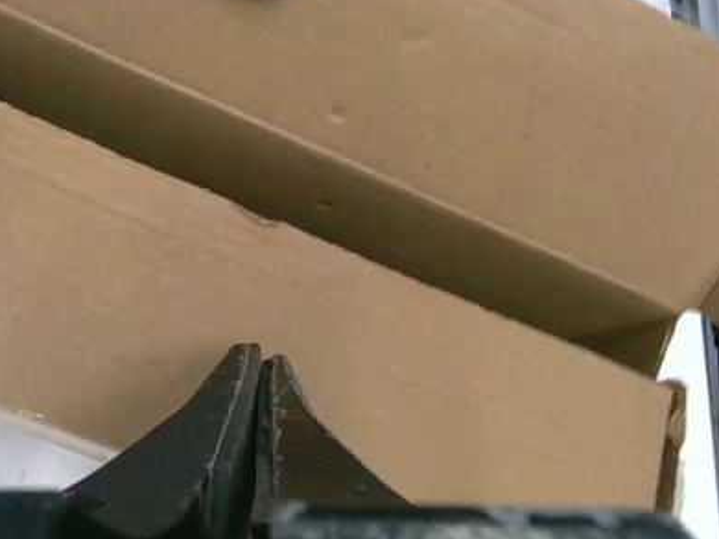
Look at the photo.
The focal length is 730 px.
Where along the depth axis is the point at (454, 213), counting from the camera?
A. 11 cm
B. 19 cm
B
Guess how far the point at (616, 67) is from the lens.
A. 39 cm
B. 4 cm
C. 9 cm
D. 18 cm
D
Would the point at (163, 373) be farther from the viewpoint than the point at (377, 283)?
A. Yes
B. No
B
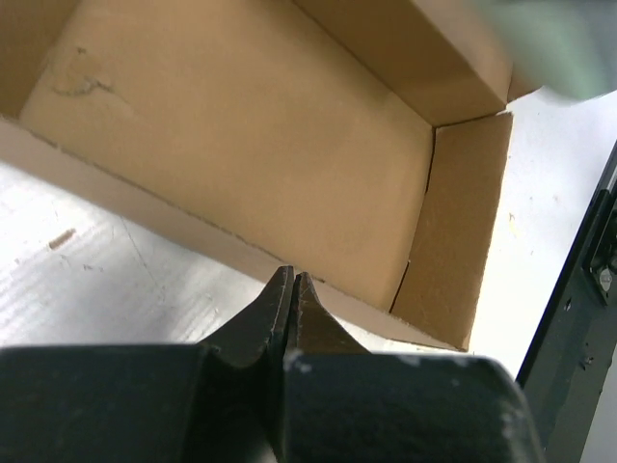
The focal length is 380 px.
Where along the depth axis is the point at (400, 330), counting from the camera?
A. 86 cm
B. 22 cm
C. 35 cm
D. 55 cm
B
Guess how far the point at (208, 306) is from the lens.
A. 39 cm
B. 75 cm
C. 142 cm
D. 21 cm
D
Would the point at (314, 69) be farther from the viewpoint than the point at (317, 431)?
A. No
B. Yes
B
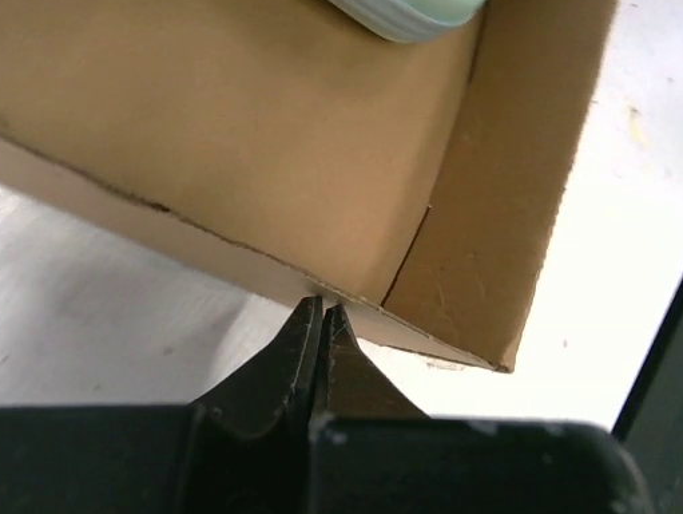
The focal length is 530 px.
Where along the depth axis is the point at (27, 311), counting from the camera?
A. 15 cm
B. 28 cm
A
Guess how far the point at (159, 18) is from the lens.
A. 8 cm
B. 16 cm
B
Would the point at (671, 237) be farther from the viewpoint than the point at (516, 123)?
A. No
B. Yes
B
